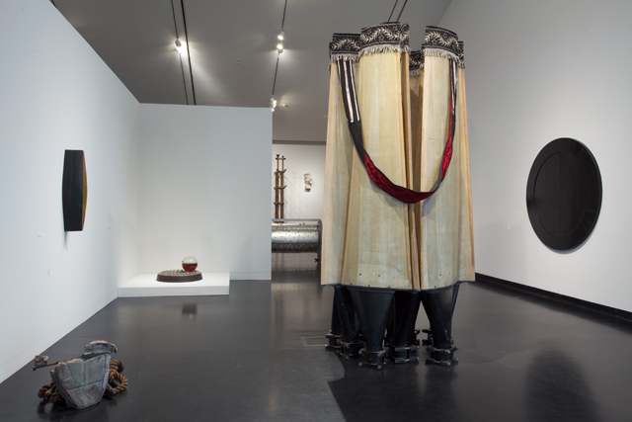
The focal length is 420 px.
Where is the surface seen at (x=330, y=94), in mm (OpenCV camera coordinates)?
(88, -716, 2559)

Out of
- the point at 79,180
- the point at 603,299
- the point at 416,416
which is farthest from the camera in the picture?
the point at 603,299

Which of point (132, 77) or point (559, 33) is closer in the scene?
point (559, 33)

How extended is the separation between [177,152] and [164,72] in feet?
12.0

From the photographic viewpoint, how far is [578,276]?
14.3 feet

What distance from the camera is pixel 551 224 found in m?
4.75

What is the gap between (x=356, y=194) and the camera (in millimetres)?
2301

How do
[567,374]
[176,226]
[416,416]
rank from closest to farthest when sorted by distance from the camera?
[416,416]
[567,374]
[176,226]

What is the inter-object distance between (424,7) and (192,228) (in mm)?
5627

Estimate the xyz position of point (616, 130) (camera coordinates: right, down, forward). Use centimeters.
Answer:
(280, -74, 388)

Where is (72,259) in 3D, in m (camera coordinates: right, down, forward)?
(-1.88, 0.37, 3.22)

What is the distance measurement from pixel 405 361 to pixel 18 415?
1835 millimetres

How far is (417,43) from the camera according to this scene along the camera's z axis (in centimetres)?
821

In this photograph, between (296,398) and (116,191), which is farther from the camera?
(116,191)

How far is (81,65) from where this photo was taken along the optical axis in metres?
3.42

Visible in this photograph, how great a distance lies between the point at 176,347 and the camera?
2.64 m

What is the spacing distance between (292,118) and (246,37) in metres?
3.89

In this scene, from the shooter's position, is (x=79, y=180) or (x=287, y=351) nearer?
(x=287, y=351)

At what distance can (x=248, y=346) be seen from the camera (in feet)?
8.77

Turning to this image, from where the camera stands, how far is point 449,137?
235 cm

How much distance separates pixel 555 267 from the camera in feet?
15.4

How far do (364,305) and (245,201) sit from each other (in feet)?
12.8

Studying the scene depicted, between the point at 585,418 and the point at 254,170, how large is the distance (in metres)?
4.85
